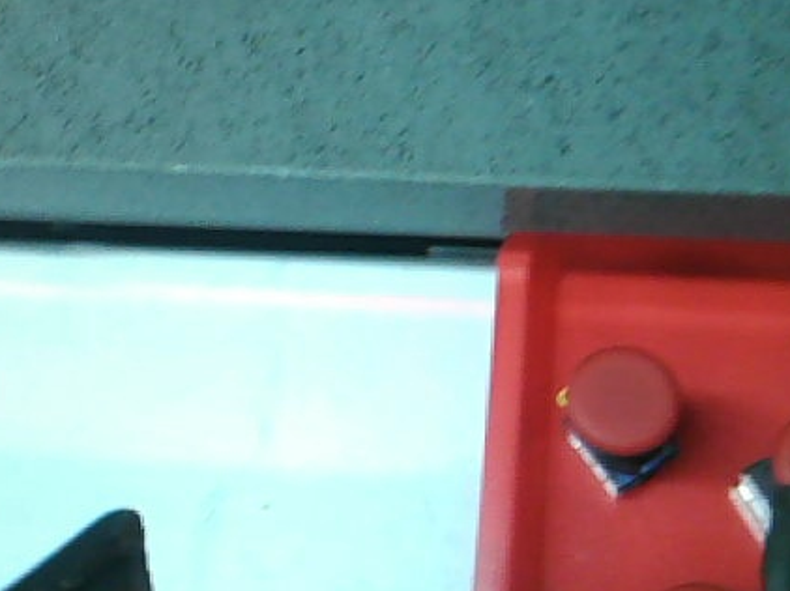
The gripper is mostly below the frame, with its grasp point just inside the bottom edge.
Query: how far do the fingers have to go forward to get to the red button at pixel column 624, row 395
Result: 0.180 meters.
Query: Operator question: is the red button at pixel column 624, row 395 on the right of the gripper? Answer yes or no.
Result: Yes.
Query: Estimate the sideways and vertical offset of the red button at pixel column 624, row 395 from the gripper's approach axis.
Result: 0.054 meters right; 0.060 meters down.
